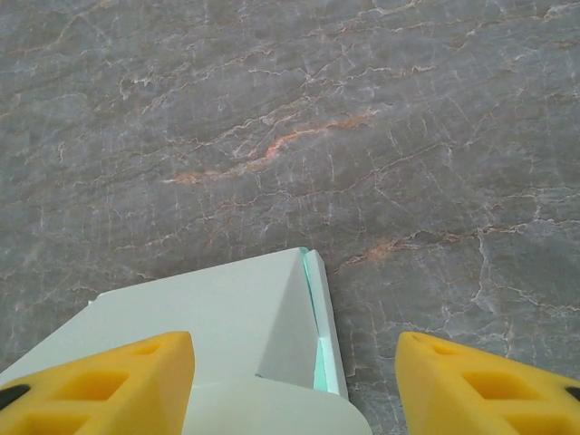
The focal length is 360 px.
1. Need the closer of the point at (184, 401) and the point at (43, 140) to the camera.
the point at (184, 401)
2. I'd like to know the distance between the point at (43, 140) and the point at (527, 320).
~0.444 m
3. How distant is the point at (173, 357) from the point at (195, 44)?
~0.331 m
